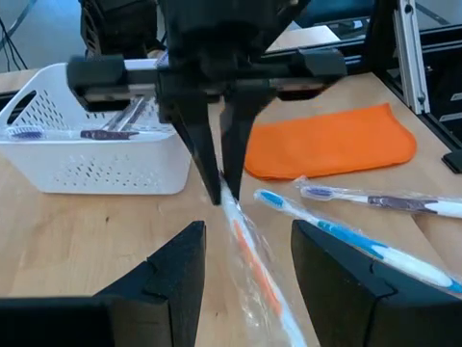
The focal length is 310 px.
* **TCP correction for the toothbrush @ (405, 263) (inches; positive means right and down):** +5.8, +4.0
